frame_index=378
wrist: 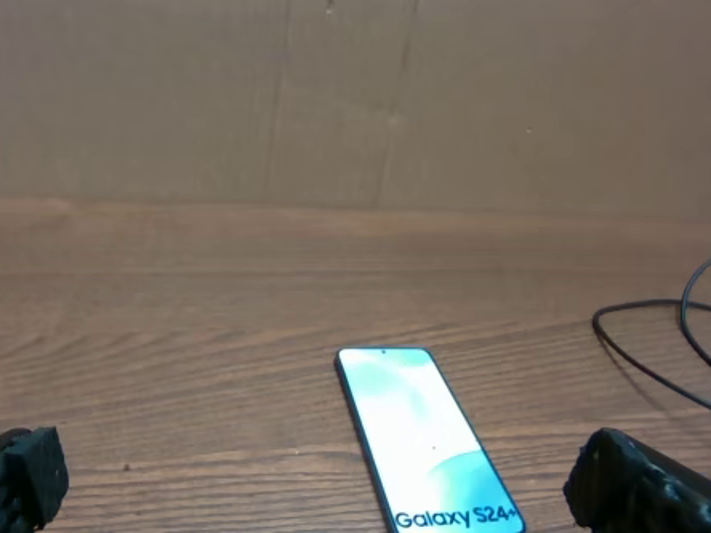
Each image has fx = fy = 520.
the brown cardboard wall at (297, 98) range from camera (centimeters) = 58.5
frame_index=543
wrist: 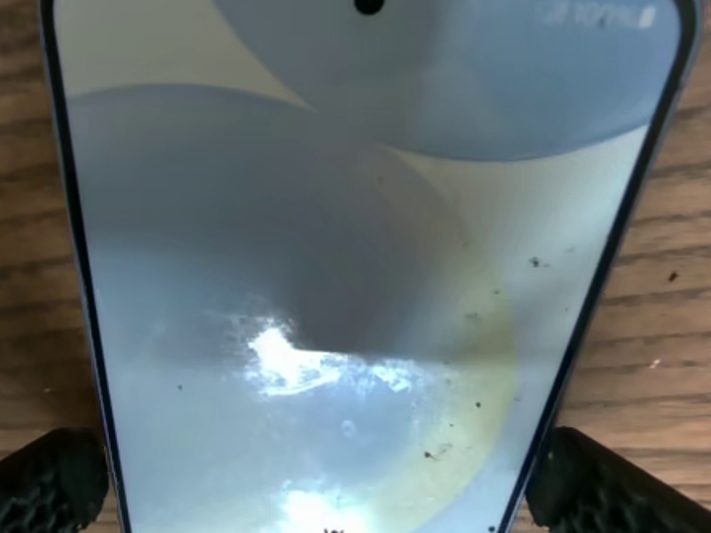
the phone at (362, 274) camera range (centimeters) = 7.7
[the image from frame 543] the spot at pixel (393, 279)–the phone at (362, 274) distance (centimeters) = 0.5
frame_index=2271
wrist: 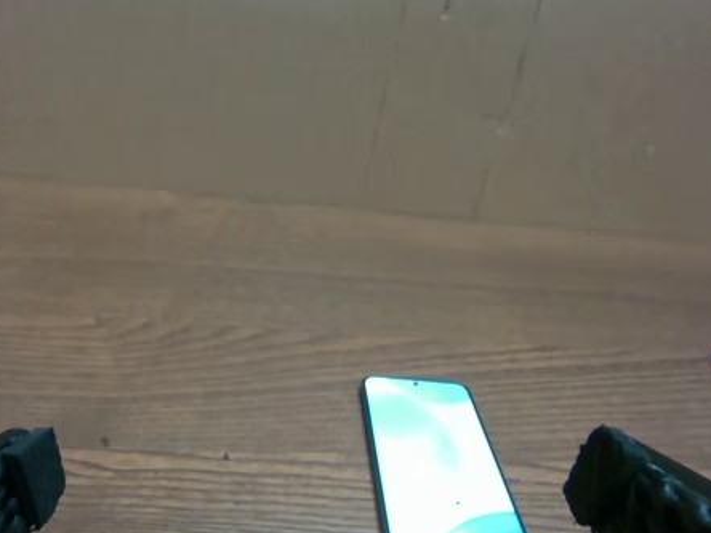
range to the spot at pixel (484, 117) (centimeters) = 61.2
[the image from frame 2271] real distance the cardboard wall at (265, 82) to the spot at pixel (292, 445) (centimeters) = 39.3
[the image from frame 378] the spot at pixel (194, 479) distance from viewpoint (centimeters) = 27.4
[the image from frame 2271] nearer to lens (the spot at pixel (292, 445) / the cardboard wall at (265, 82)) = spot at pixel (292, 445)
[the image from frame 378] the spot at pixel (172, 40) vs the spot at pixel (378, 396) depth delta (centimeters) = 16.0
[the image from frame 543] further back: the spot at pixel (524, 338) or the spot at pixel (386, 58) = spot at pixel (524, 338)
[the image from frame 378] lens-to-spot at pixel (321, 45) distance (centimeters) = 56.7
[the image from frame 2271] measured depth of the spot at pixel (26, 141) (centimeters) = 52.8
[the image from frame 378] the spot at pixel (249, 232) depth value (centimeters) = 54.6
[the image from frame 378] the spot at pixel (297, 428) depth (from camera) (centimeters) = 32.2
